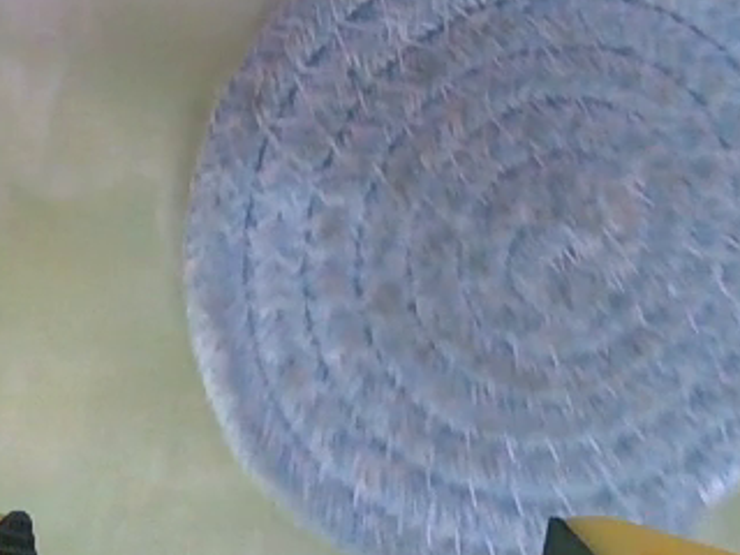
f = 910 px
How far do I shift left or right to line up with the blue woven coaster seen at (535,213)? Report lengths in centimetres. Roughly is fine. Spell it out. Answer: Right: four centimetres.
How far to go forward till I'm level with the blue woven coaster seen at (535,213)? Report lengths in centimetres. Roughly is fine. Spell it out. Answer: Five centimetres.
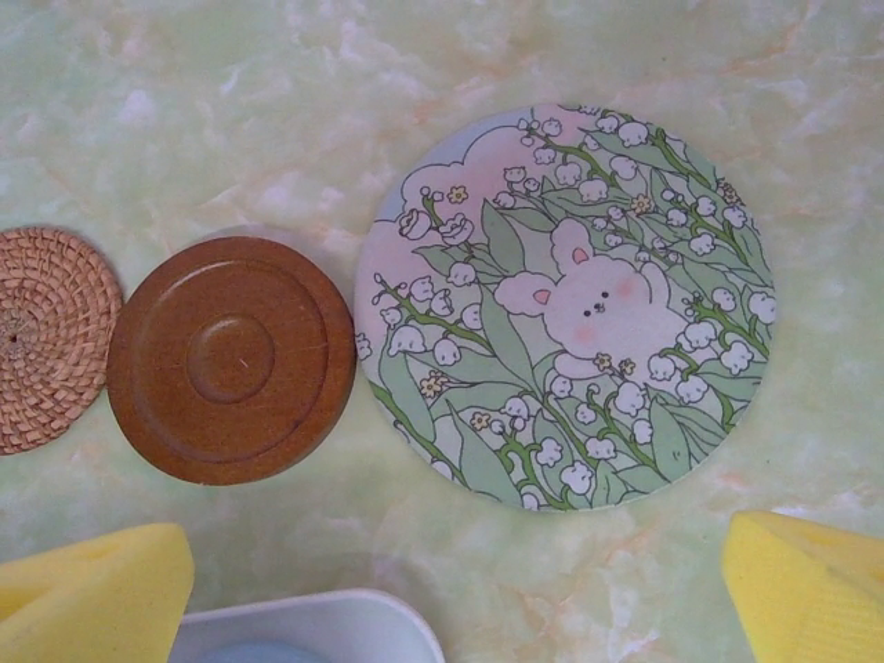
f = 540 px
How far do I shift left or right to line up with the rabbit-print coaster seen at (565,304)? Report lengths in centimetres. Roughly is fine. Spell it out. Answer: Right: five centimetres.
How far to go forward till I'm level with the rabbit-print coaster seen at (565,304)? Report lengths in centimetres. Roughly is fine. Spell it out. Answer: Fifteen centimetres.
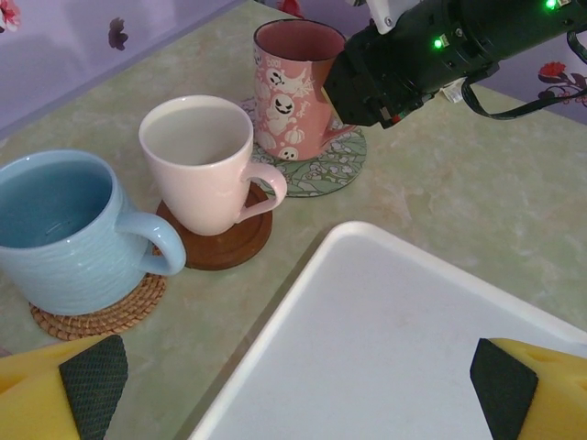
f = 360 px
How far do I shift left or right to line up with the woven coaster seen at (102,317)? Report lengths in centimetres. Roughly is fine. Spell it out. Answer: Left: fifteen centimetres.
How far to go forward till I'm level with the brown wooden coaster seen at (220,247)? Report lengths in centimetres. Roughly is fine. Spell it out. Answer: Twenty centimetres.
